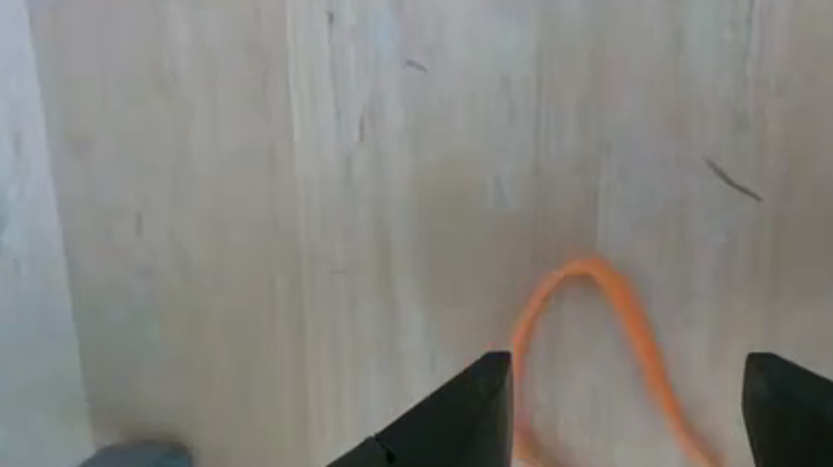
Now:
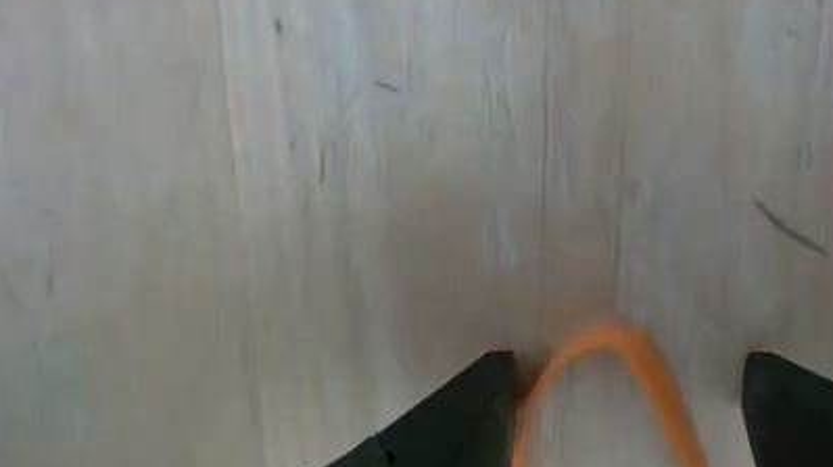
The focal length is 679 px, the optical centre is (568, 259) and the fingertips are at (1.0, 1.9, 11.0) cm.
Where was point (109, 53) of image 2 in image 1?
[196, 39]
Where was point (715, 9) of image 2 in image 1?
[670, 6]
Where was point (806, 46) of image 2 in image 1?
[742, 36]
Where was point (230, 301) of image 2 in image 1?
[283, 242]
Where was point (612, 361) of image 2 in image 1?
[593, 289]
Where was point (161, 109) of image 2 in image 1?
[236, 85]
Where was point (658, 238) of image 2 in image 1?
[628, 186]
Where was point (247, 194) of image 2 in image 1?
[301, 155]
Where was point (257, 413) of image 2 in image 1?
[302, 335]
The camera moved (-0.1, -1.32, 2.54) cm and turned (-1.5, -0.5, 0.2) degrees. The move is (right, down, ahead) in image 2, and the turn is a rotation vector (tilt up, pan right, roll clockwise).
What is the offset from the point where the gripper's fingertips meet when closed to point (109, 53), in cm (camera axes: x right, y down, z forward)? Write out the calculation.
In image 1: (196, 39)
Lens distortion: small
Without the rotation = (196, 39) rotated by (1.5, 0.5, -0.2) degrees = (200, 22)
Parallax in x = 200 - 109 = 91 px
Pixels from centre = 200 - 568 = -368 px
Depth = (focal length * move right - pixels from centre * move ahead) / parallax = (679 * (-0.1) - (-368) * 2.54) / 91 = (-67.9 - (-934.72)) / 91 = 866.82 / 91 = 9.5 cm
Right of the camera = (x - centre x) * depth / focal length = (109 - 568) * 9.5 / 679 = -6.4 cm
Down from the camera = (y - centre y) * depth / focal length = (53 - 259) * 9.5 / 679 = -2.9 cm
Offset = (right, down, depth) - fingertips = (-6.4, -2.9, 9.5) - (1.0, 1.9, 11.0) = (-7.4, -4.8, -1.5) cm
Between the fingers? no
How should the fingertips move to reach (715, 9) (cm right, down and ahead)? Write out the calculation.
In image 1: (670, 6)
Lens distortion: small
Without the rotation = (670, 6) rotated by (1.5, 0.5, -0.2) degrees = (676, -15)
Parallax in x = 676 - 715 = -39 px
Pixels from centre = 676 - 568 = 108 px
Depth = (focal length * move right - pixels from centre * move ahead) / parallax = (679 * (-0.1) - 108 * 2.54) / (-39) = (-67.9 - 274.32) / (-39) = -342.22 / (-39) = 8.8 cm
Right of the camera = (x - centre x) * depth / focal length = (715 - 568) * 8.8 / 679 = 1.9 cm
Down from the camera = (y - centre y) * depth / focal length = (9 - 259) * 8.8 / 679 = -3.2 cm
Offset = (right, down, depth) - fingertips = (1.9, -3.2, 8.8) - (1.0, 1.9, 11.0) = (0.9, -5.1, -2.2) cm
Between the fingers? no
